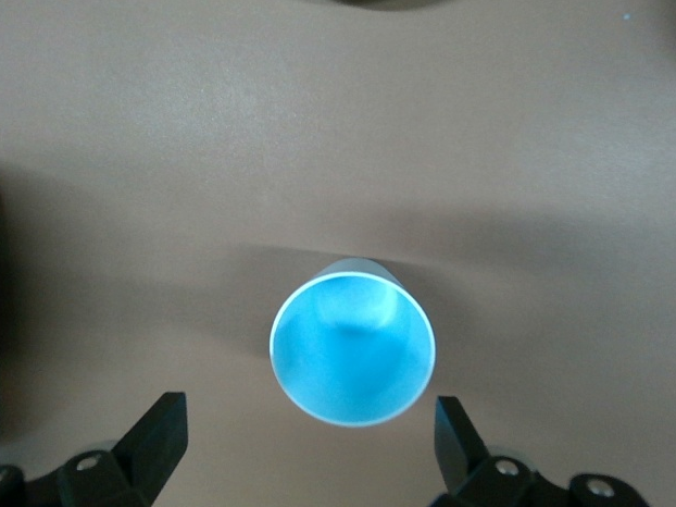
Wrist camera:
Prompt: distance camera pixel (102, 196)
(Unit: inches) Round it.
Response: 11 inches

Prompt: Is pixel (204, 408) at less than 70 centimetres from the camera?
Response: yes

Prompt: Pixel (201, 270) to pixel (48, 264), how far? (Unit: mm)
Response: 107 millimetres

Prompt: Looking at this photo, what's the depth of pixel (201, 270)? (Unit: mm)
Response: 279 millimetres

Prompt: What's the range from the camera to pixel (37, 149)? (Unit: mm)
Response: 270 millimetres

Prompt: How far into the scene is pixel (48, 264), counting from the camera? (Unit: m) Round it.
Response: 0.28 metres

